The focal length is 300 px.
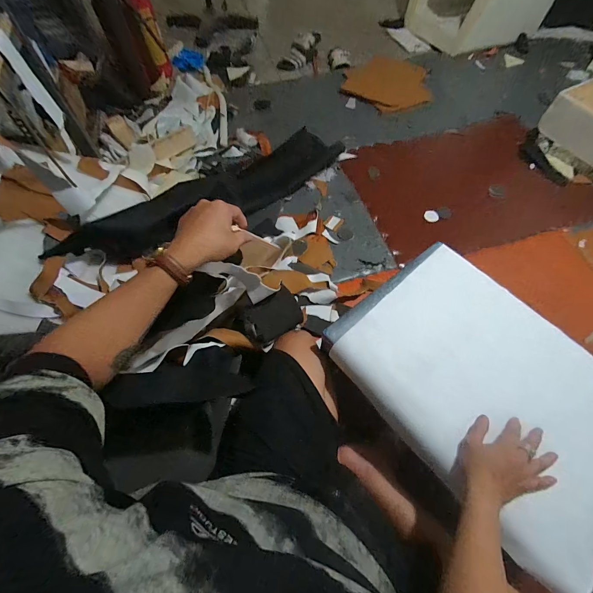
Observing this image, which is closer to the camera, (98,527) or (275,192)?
(98,527)

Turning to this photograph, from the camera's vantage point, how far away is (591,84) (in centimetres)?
124.5

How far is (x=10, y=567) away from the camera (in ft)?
0.510

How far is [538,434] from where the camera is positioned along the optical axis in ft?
1.712

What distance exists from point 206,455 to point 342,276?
671 millimetres

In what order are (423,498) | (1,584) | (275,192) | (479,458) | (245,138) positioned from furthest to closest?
(245,138), (275,192), (423,498), (479,458), (1,584)

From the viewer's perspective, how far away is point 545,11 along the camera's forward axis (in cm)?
168.6

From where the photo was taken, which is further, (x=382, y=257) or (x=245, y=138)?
(x=245, y=138)

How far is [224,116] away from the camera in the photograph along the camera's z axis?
4.841 feet

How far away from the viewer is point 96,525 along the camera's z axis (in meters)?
0.190

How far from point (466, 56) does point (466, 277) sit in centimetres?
177.3

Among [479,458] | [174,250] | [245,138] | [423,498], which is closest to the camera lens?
[174,250]

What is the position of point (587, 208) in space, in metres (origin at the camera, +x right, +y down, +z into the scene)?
(1.180, -0.351, 1.239)

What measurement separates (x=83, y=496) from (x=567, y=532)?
710 mm

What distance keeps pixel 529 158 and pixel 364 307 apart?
1.241 meters

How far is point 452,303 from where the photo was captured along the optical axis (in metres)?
0.690

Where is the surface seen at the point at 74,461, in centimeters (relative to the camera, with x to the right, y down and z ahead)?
(-17.6, 13.2, 23.6)

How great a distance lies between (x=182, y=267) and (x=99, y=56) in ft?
6.936

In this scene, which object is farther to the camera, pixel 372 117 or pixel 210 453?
pixel 372 117

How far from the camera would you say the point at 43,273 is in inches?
27.20

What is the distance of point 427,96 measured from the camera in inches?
63.98

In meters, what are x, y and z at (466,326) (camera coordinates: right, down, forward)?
(0.380, 0.070, 0.673)

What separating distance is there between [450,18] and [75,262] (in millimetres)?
2258
